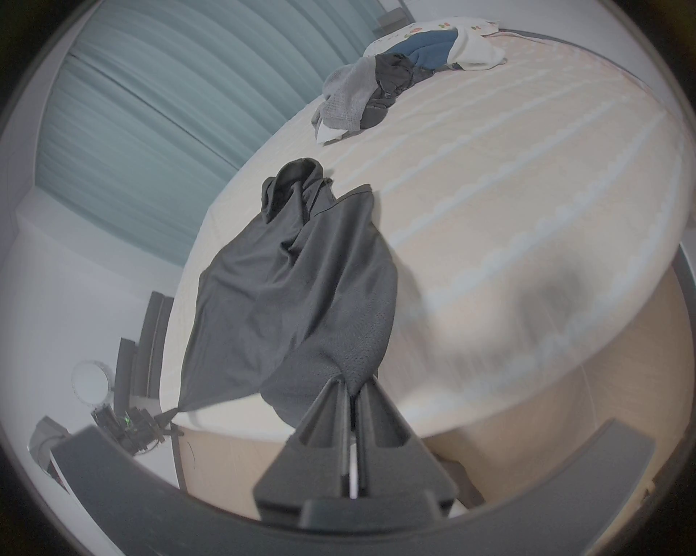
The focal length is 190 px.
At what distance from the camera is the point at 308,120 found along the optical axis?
61.2cm

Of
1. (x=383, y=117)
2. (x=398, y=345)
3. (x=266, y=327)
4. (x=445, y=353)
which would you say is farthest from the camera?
(x=383, y=117)

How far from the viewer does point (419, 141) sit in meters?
0.219

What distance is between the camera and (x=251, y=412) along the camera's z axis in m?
0.211

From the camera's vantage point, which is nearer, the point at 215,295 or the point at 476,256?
the point at 476,256

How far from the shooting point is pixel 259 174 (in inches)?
24.25

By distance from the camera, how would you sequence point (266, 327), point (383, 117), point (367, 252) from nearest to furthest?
1. point (367, 252)
2. point (266, 327)
3. point (383, 117)

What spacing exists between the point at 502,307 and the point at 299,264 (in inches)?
7.80

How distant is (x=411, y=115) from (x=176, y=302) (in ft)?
3.913

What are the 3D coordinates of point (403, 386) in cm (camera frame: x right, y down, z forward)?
(4.4, 8.5, 13.2)

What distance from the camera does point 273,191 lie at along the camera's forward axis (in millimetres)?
316

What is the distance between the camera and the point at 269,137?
3.936 feet

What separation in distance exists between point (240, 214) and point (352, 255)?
520mm

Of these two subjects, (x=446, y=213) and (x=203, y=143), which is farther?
(x=203, y=143)

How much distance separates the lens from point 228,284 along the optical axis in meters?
0.357

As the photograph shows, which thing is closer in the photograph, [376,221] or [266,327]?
[376,221]

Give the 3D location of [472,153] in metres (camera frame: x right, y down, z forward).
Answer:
(0.145, -0.146, 0.166)

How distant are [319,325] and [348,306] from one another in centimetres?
3.8

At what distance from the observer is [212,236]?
2.239 ft

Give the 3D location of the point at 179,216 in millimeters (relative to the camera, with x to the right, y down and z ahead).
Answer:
(-1739, -647, 1477)

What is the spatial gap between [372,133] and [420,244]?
0.271 metres

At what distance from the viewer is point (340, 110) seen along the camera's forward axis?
28.1cm

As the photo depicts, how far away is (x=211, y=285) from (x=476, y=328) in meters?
0.542
